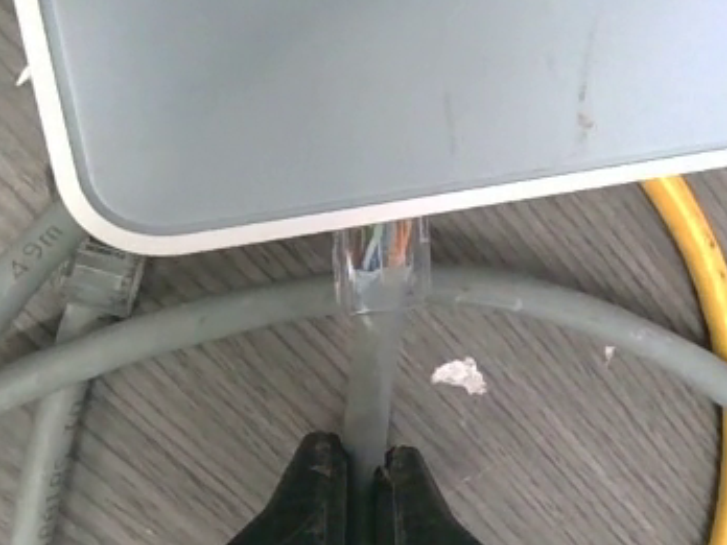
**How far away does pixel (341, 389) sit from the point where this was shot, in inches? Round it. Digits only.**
6

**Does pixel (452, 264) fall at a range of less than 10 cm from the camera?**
nope

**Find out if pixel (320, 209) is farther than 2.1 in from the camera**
yep

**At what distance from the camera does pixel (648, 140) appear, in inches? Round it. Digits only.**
5

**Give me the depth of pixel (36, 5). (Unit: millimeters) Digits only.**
100

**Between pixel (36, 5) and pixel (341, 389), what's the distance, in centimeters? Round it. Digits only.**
8

